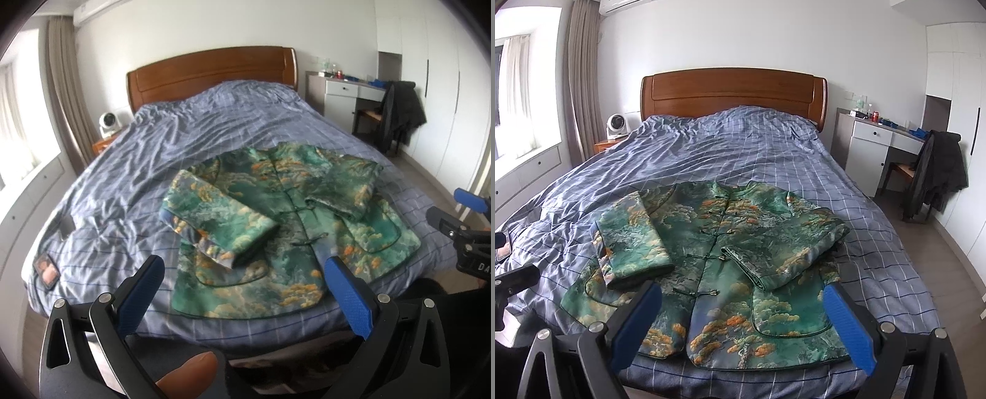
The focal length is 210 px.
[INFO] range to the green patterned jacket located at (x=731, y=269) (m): 0.4
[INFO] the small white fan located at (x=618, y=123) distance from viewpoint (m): 2.0
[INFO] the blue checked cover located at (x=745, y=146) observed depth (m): 1.3
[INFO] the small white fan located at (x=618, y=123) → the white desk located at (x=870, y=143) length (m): 2.6
